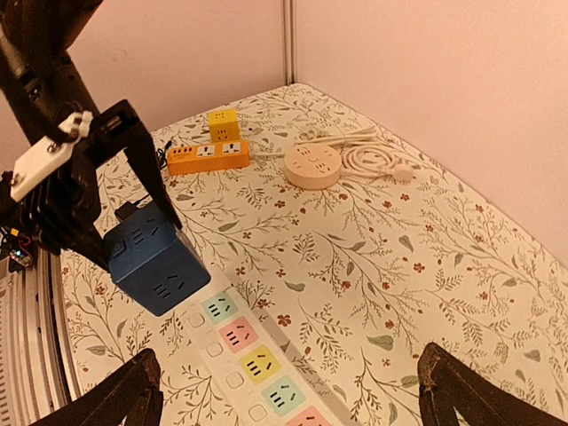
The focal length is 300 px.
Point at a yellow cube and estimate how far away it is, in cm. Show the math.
Location: (224, 129)
Edge pixels: (210, 127), (238, 124)
Size in pixels = sqrt((238 - 210)^2 + (127 - 124)^2) = 28 px
Actual size ≈ 5.6 cm
Depth = focal length * actual size / size in pixels = 300 * 5.6 / 28 = 60.0 cm
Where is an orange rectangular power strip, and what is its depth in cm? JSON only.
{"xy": [211, 157], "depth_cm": 53.5}
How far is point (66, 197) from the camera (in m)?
0.10
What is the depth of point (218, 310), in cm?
33.1
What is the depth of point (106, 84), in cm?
58.3
